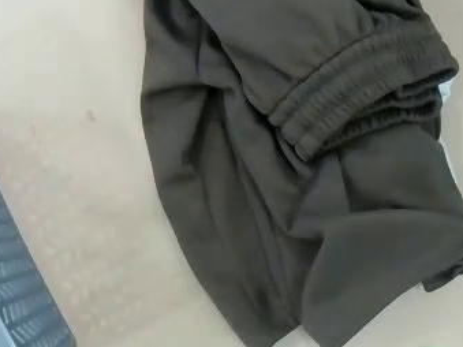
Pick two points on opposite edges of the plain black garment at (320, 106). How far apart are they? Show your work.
Physical size ≈ 26.8 cm
Opposite edges: (156, 181), (447, 50)
Size in the image = √((447 − 156)² + (181 − 50)²) = 319 px
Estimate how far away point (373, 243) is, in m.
0.360
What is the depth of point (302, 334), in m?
0.449
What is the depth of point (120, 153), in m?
0.433
